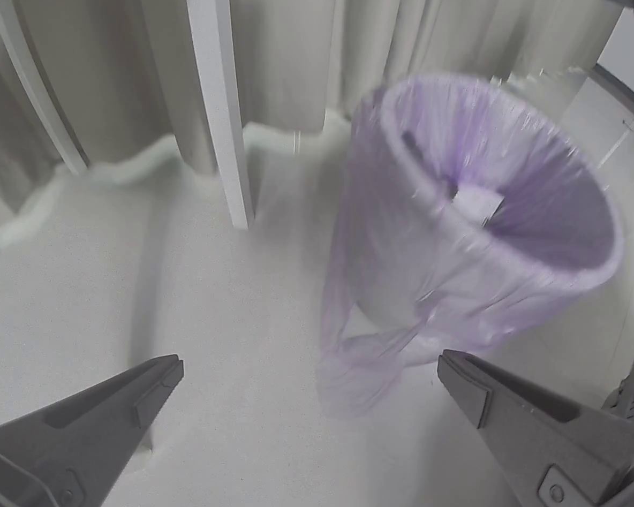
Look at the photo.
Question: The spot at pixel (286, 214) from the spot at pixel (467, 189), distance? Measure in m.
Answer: 0.254m

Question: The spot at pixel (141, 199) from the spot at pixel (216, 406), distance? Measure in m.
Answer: 0.339m

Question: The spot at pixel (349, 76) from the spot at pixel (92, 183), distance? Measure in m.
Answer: 0.525m

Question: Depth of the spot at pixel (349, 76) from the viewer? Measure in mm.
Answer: 451mm

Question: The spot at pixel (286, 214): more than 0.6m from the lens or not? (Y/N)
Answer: N

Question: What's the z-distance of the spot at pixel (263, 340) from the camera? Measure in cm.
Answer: 32.6cm

